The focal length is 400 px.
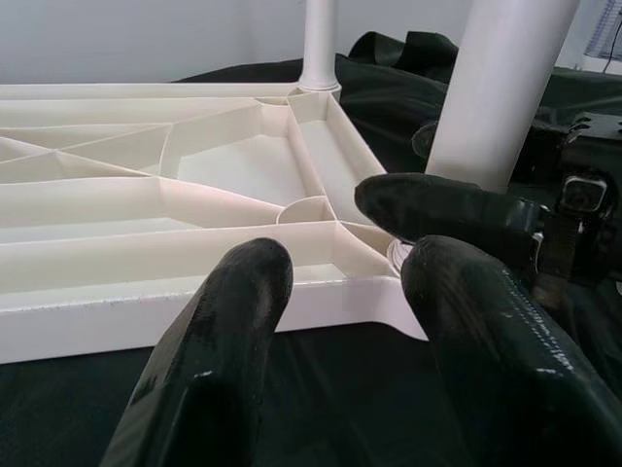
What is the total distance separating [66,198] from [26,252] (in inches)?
2.11

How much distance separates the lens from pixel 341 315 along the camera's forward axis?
20.0 cm

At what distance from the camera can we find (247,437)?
0.212ft

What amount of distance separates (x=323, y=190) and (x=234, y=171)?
9.0cm

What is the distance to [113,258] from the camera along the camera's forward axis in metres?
0.19

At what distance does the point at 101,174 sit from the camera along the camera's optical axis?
9.88 inches

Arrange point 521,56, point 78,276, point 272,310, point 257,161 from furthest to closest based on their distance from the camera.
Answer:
point 257,161 > point 78,276 > point 521,56 > point 272,310

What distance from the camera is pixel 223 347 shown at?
0.06m

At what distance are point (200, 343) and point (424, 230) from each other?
4.26 inches

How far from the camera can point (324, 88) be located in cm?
40.8

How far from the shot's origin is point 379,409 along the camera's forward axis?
6.82 inches

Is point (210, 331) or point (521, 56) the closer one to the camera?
point (210, 331)

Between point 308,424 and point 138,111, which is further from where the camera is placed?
point 138,111

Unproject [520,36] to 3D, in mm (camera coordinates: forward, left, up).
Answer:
(139, -70, 68)

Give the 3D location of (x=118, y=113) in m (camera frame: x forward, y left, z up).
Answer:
(0.328, 0.162, 0.098)

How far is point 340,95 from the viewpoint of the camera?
459 mm

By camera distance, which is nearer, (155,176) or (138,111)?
(155,176)

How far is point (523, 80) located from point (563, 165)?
3.5 centimetres

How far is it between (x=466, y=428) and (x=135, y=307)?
14.5cm

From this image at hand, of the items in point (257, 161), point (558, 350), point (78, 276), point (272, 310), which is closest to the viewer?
point (558, 350)

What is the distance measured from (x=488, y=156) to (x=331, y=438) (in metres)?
0.13

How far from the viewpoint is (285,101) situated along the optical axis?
372 mm

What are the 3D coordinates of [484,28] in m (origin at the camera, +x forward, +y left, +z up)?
(0.143, -0.060, 0.073)
